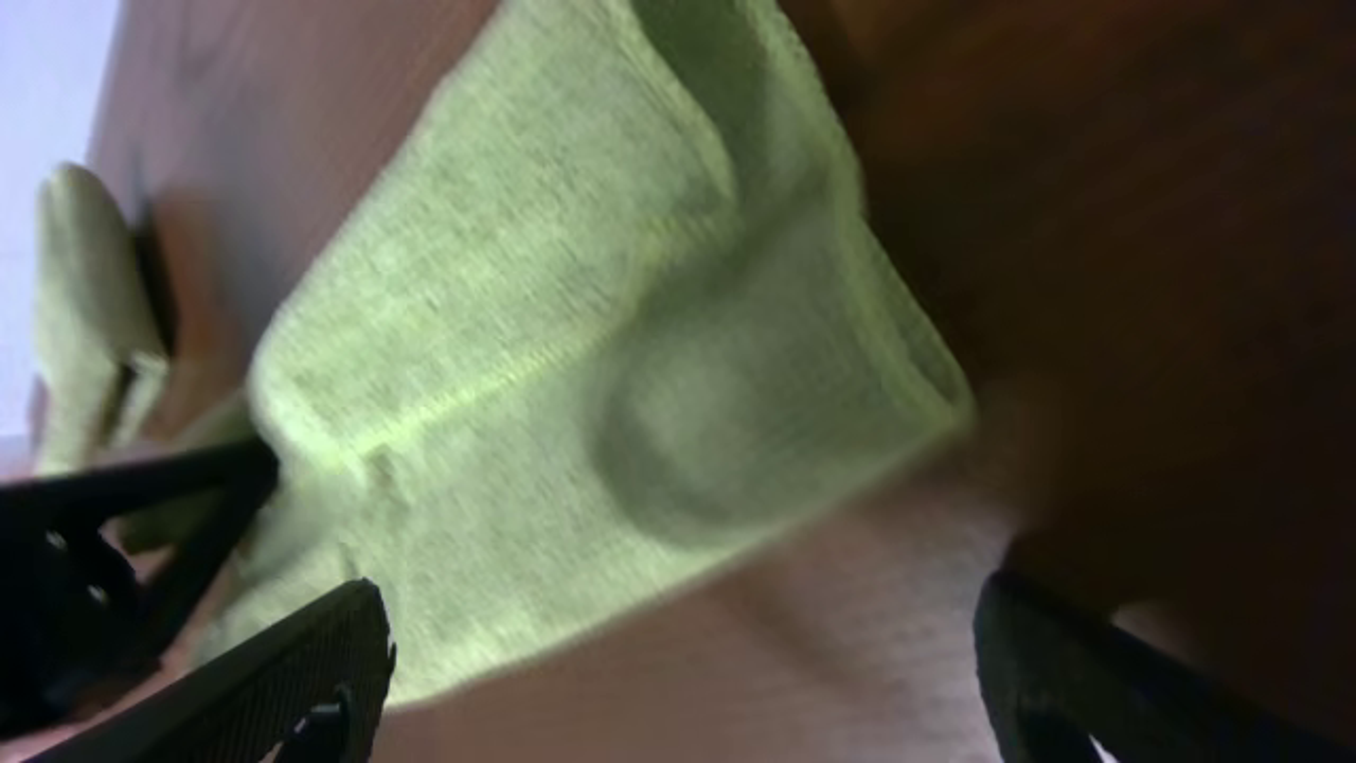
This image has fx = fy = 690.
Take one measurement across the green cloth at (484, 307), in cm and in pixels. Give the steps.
Actual size ≈ 10.8 cm
Opposite edges: (405, 144), (630, 610)
Apparent size = √((630 − 405)² + (610 − 144)²) = 517 px
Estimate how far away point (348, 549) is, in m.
0.20
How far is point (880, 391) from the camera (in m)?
0.10
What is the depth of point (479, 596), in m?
0.16
